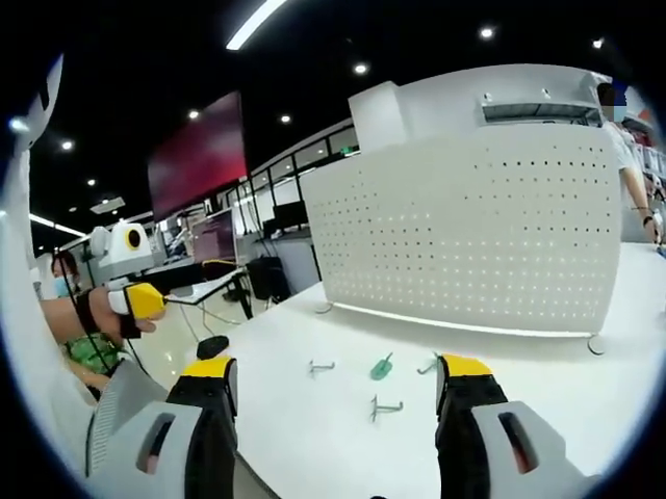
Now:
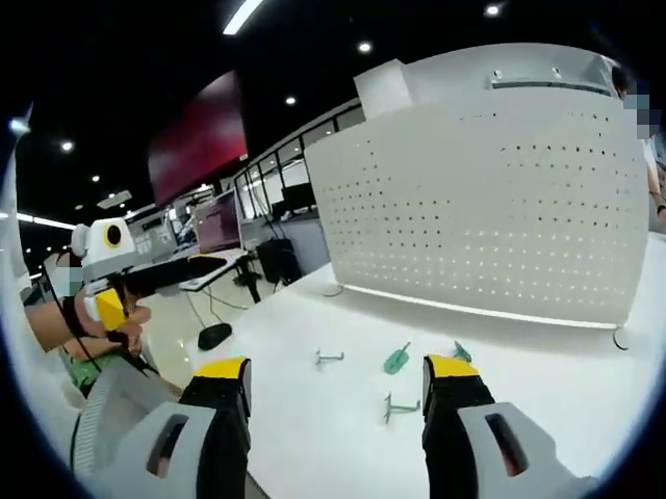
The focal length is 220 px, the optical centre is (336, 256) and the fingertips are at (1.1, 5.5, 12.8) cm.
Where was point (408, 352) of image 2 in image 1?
[391, 361]
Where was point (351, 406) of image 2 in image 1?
[341, 408]
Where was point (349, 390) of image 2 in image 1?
[339, 394]
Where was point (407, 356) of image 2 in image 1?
[391, 364]
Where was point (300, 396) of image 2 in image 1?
[295, 400]
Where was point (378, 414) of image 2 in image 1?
[365, 414]
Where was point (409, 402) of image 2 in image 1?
[393, 403]
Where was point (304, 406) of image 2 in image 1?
[299, 408]
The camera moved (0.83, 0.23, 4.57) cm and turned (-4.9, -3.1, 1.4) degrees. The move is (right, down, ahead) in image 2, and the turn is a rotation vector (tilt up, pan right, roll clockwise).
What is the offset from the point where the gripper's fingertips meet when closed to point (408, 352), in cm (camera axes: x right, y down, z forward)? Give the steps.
In image 1: (391, 361)
Lens distortion: too large to triangulate
Depth ≈ 30.8 cm
Right of the camera ≈ 11.3 cm
Down from the camera ≈ 15.0 cm
Offset = (right, down, depth) - fingertips = (11.3, 15.0, 30.8) - (1.1, 5.5, 12.8) = (10.2, 9.5, 18.0) cm
Between the fingers? no
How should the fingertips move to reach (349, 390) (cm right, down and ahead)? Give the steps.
In image 1: (339, 394)
Lens distortion: too large to triangulate
Depth ≈ 26.6 cm
Right of the camera ≈ 1.8 cm
Down from the camera ≈ 18.6 cm
Offset = (right, down, depth) - fingertips = (1.8, 18.6, 26.6) - (1.1, 5.5, 12.8) = (0.7, 13.1, 13.8) cm
Between the fingers? no
